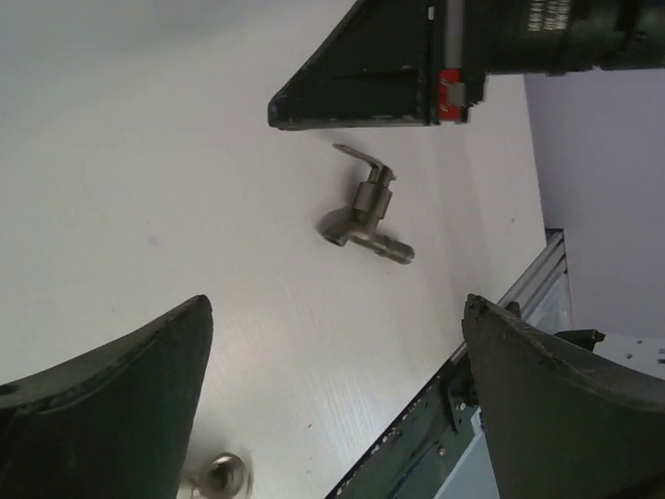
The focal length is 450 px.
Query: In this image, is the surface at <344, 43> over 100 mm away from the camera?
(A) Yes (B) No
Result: A
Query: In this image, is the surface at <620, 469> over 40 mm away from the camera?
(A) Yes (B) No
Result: A
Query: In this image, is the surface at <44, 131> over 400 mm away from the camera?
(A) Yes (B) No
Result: B
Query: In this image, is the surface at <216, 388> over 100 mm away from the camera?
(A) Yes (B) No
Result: A
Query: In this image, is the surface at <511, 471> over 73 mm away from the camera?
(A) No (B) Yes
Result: B
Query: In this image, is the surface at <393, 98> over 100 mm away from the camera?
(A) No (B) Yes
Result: B
